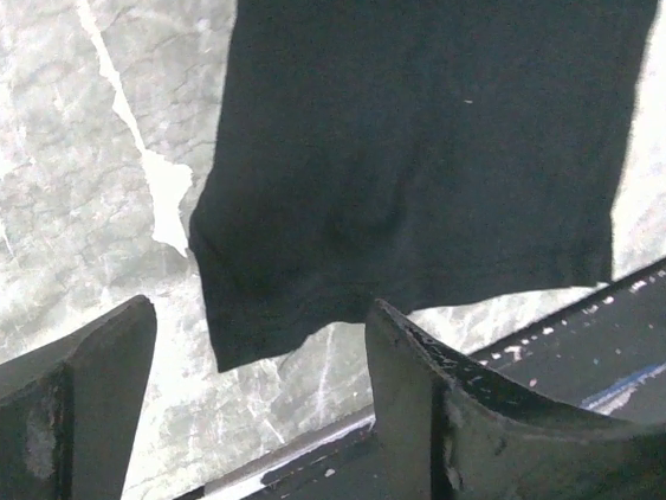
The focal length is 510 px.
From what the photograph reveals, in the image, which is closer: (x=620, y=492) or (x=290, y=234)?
(x=620, y=492)

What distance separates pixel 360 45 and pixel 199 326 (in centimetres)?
12.0

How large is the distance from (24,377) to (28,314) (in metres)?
0.10

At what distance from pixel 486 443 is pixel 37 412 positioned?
2.54 inches

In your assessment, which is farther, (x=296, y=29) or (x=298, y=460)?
(x=298, y=460)

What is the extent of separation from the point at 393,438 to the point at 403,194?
0.11 meters

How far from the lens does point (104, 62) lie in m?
0.15

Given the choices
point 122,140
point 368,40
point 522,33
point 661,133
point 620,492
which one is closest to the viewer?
point 620,492

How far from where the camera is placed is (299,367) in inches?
8.61

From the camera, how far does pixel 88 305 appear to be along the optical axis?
0.17m

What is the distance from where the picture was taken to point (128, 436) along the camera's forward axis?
120 millimetres

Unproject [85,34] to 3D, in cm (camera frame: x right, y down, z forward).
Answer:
(-7.6, -6.6, 14.8)

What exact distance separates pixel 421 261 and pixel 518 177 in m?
0.06

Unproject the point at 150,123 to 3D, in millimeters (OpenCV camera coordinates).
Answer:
(-61, -42, 164)

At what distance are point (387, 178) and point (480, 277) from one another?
72 millimetres

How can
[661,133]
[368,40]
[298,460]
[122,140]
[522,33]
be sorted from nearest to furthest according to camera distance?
1. [122,140]
2. [368,40]
3. [522,33]
4. [298,460]
5. [661,133]

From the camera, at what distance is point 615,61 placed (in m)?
0.23

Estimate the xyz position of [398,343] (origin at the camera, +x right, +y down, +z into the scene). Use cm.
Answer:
(1.4, 2.0, 11.1)

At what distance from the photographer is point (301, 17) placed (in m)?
0.17

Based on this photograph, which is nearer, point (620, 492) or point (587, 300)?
point (620, 492)

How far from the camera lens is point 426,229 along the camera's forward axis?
0.720 feet

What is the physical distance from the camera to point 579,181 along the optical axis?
24.6 centimetres

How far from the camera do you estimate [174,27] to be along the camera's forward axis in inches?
6.21
